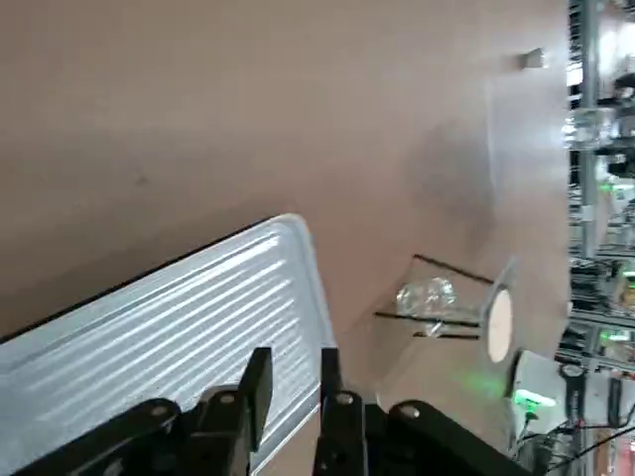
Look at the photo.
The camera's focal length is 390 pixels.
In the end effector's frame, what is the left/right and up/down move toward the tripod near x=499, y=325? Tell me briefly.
Shift 23.0 centimetres right and 9.4 centimetres down.
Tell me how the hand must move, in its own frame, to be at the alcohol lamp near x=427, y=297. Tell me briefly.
Move 14.4 centimetres right, 6.5 centimetres down and 34.6 centimetres forward.
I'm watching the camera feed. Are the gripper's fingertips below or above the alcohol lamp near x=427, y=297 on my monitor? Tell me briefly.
The gripper's fingertips appear below the alcohol lamp near x=427, y=297 in the picture.
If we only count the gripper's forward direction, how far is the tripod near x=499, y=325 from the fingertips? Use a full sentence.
Depth-wise, along the approach, the tripod near x=499, y=325 lies in front of the fingers by 32.0 centimetres.
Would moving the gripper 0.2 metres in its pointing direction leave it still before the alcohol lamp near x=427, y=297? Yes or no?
yes
